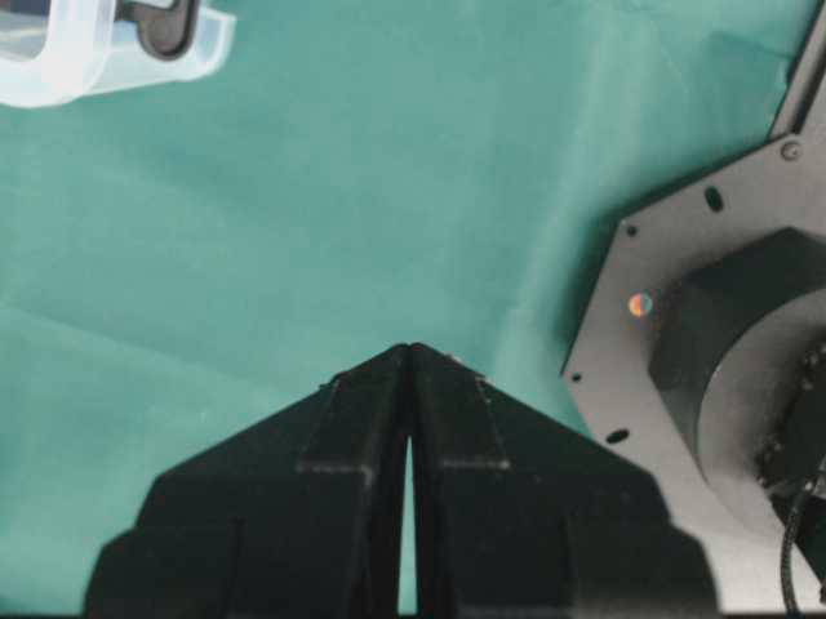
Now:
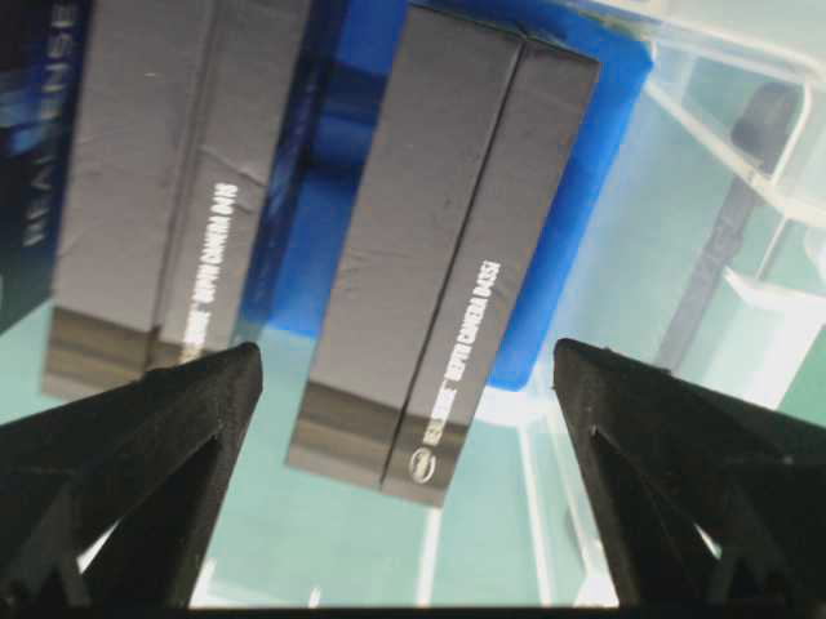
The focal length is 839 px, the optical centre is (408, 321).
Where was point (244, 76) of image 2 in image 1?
out of view
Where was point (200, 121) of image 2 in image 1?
out of view
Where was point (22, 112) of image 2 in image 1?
out of view
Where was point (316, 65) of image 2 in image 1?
out of view
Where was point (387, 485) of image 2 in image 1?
out of view
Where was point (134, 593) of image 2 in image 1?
on the gripper
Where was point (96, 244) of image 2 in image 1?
out of view
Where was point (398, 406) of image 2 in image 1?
out of view
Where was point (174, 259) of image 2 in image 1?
out of view
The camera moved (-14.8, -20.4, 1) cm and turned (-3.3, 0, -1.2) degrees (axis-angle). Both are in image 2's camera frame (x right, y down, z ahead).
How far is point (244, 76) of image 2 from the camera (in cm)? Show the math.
Match in image 1: out of view, so can't triangulate
Estimated depth ~ 22.5 cm
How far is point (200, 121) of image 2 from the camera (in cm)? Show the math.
Match in image 1: out of view, so can't triangulate
Estimated depth ~ 23.0 cm
